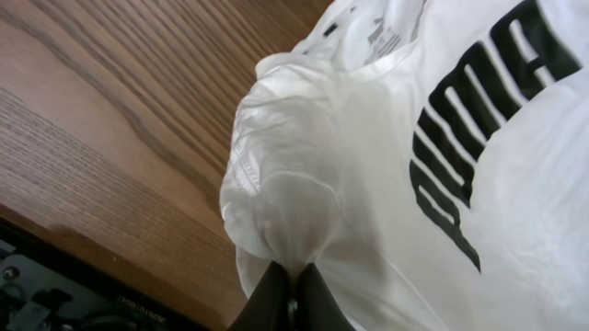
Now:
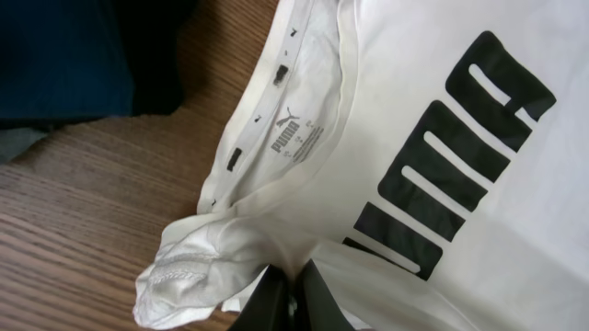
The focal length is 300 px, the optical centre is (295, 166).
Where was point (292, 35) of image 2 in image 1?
out of view
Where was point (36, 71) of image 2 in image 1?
out of view
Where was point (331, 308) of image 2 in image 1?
on the gripper
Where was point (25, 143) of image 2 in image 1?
out of view
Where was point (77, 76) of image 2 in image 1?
out of view
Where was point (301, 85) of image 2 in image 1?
out of view
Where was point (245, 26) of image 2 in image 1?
out of view
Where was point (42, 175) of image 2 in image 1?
out of view
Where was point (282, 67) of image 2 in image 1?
out of view
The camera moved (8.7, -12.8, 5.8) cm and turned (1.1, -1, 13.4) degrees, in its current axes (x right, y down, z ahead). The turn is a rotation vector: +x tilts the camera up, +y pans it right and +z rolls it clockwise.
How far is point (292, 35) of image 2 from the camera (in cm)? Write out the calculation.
Same point in image 1: out of view, so can't triangulate
Depth ≈ 18.0 cm
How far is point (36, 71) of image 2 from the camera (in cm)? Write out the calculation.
Same point in image 1: out of view, so can't triangulate
Depth ≈ 8.8 cm
